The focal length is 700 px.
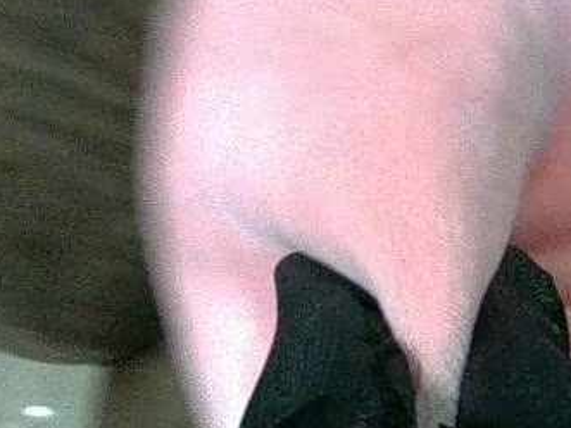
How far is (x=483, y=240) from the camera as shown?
0.069 meters

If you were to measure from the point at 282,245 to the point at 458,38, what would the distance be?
1.39 inches

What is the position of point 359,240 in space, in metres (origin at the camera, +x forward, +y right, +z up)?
(0.072, 0.008, -0.003)

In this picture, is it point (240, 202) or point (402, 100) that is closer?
point (402, 100)

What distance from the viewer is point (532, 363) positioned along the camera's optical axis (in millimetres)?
63

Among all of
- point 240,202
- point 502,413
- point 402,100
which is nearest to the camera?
point 502,413

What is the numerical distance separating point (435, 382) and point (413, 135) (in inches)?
1.07

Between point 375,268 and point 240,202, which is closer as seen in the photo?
point 375,268

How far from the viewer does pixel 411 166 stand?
0.074 meters

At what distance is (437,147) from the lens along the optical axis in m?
0.075

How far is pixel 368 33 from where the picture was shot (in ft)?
0.316

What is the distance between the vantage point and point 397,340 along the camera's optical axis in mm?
65

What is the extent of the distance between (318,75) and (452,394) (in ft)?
0.163

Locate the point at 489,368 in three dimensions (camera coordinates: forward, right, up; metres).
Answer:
(0.063, 0.019, -0.014)

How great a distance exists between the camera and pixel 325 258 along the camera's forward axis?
0.252ft

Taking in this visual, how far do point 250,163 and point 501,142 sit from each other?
0.037 meters

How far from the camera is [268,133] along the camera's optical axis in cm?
9.9

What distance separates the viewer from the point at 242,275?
0.107m

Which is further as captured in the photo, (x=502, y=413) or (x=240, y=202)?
(x=240, y=202)

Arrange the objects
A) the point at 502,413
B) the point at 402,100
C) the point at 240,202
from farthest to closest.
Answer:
the point at 240,202 > the point at 402,100 > the point at 502,413

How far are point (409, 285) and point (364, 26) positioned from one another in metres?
0.046

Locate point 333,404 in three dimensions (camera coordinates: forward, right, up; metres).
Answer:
(0.062, 0.004, -0.017)
